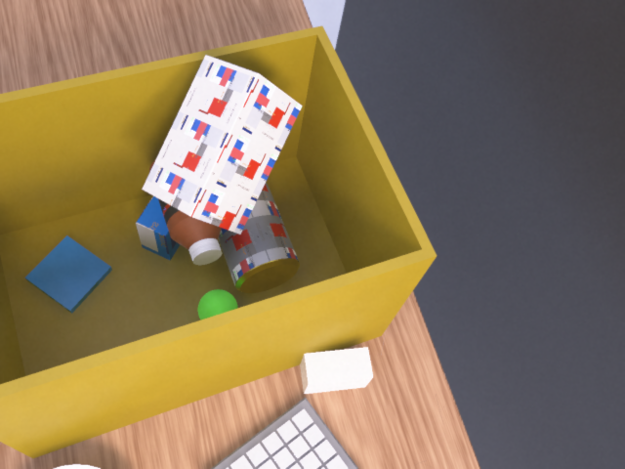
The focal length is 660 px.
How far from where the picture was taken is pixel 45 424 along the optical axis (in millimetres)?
557

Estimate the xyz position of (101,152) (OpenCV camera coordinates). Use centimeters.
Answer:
(-21.7, -8.4, 67.7)

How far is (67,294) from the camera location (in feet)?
2.330

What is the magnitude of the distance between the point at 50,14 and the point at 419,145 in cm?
58.3

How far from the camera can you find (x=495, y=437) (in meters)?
1.036

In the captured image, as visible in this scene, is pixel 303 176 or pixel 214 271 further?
pixel 303 176

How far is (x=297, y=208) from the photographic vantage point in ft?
2.624

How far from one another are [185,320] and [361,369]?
0.200 m

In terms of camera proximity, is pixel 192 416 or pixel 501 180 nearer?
pixel 192 416

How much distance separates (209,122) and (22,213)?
287 millimetres

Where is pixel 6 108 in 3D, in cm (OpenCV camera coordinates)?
(-26.6, -10.9, 57.3)

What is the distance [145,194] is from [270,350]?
275 millimetres

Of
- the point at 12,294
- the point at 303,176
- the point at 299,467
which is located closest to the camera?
the point at 299,467

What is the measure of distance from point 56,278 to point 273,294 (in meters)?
0.238

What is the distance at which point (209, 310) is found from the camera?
0.689m

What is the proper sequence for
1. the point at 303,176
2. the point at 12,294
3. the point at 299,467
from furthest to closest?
the point at 303,176 > the point at 12,294 > the point at 299,467

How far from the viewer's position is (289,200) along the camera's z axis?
0.803m

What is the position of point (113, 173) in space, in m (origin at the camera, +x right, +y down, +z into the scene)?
(-0.216, -0.066, 0.717)

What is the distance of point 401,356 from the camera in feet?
2.414

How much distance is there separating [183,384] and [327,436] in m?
0.165

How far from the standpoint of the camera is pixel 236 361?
606mm

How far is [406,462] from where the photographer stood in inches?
26.99

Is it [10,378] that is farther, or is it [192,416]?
[192,416]
